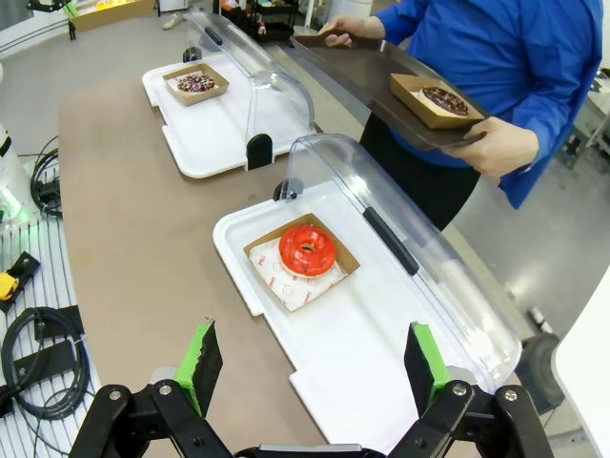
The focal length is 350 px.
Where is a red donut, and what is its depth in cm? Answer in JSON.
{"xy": [308, 252], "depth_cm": 53.9}
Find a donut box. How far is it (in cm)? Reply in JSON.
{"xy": [295, 291], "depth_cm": 52.9}
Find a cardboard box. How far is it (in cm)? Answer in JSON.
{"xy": [187, 97], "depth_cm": 74.4}
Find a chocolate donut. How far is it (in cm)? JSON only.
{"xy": [441, 97], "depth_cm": 49.4}
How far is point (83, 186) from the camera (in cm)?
59.1
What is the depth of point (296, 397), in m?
0.44
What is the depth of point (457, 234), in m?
1.87
